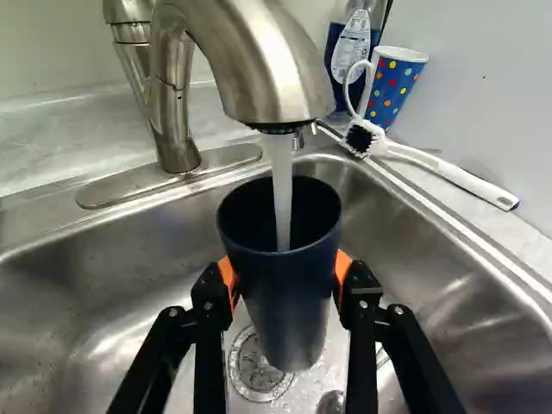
Q: Depth estimate for the drain near (258, 368), please.
A: Approximately 34.2 cm.
Q: The dotted blue cup near (394, 85) is how far from the camera?
A: Approximately 33.8 cm.
Q: Quick one: pixel (211, 113) or the faucet near (263, 65), which is farther out from the camera?
A: Pixel (211, 113).
Q: What depth would a depth sensor at the camera report for the white-handled brush near (441, 169)?
A: Approximately 35.2 cm.
